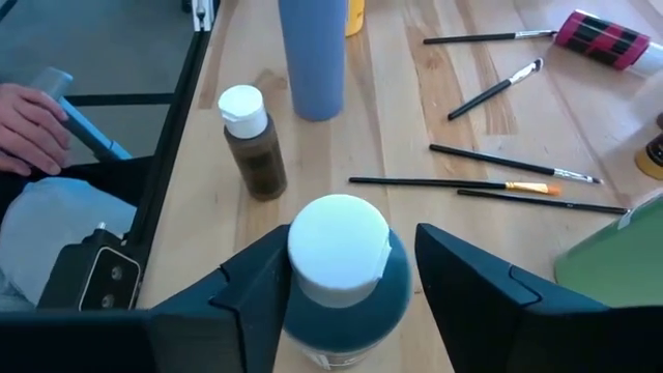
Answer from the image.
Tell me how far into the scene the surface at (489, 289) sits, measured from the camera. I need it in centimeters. 6.9 centimeters.
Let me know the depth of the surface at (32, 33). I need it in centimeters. 169.6 centimeters.
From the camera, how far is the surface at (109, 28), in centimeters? 170.6 centimeters.
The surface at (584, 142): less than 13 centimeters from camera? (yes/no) No.
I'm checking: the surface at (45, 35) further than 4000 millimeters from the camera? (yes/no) No.
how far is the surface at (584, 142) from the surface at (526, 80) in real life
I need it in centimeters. 8.7 centimeters.
